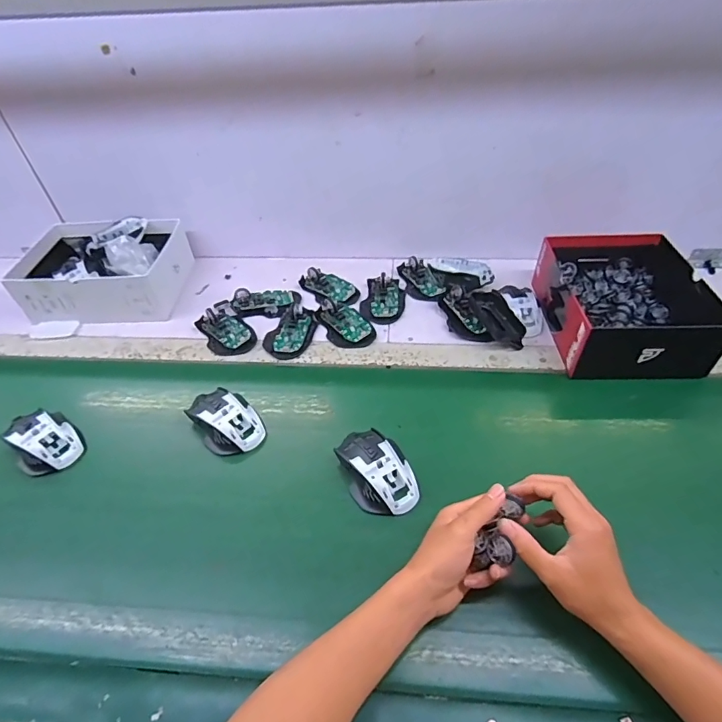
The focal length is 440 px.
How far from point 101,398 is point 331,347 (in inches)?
13.08

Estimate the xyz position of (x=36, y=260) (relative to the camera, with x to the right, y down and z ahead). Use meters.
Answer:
(-0.567, -0.172, 0.791)

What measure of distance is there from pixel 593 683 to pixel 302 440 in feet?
1.262

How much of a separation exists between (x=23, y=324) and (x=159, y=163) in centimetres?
36.3

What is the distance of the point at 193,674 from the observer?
0.374m

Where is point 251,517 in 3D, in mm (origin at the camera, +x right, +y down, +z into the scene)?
(-122, 177, 482)

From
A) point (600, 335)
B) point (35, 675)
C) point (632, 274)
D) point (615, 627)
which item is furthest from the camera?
point (632, 274)

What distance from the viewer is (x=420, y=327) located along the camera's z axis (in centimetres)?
71.3

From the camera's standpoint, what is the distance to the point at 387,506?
0.474 meters

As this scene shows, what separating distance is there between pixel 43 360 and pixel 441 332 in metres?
0.622

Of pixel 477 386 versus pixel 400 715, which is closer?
pixel 400 715

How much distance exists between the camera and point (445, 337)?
0.688 metres

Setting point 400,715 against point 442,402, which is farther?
point 442,402

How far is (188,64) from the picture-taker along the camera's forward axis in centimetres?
69.3

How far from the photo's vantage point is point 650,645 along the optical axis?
1.082 feet

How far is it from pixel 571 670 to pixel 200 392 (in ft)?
1.757

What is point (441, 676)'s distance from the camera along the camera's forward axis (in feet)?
1.216

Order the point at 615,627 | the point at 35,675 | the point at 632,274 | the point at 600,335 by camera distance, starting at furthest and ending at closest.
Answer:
the point at 632,274 → the point at 600,335 → the point at 35,675 → the point at 615,627

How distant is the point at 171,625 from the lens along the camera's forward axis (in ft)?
1.332

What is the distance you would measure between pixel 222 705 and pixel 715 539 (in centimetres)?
55.7

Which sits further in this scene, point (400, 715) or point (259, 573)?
point (259, 573)

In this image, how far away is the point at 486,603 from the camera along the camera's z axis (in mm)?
412

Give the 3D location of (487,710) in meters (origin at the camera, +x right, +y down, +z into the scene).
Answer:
(0.108, 0.299, 0.354)
